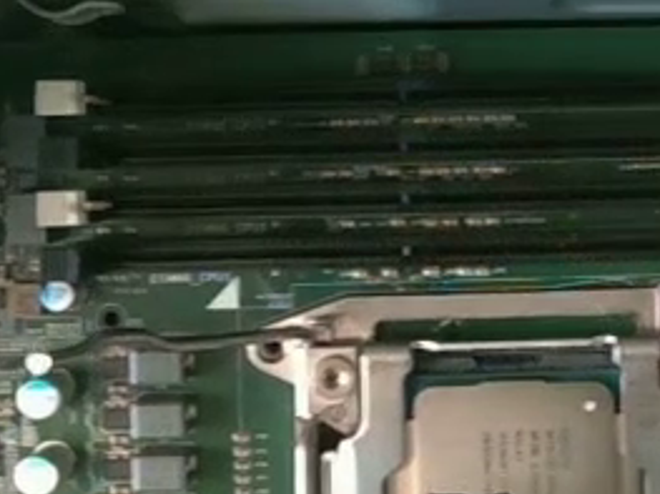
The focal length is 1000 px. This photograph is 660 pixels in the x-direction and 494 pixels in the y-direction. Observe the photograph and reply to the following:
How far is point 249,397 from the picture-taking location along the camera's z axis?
20.5 cm

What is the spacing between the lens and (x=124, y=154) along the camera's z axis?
199 mm

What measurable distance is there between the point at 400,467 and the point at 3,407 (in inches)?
3.17

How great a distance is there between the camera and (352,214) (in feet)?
0.652

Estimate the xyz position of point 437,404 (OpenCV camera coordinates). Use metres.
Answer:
(0.021, 0.030, 0.194)

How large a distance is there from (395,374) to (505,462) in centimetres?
2.7

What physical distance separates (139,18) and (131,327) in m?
0.062

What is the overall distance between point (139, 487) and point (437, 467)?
58 millimetres

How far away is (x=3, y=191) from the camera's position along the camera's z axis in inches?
8.07

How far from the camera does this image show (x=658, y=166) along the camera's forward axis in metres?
0.193

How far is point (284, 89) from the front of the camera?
0.199 metres

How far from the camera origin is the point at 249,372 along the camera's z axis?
0.204 metres

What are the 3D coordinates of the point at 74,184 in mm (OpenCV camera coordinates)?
(-49, -12, 194)

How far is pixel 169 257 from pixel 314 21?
56 mm

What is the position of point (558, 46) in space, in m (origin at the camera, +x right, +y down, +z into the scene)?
(0.046, -0.040, 0.194)

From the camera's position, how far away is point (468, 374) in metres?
0.195

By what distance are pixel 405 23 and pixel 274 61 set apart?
0.027 meters

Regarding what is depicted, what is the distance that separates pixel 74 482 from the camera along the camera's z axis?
209mm
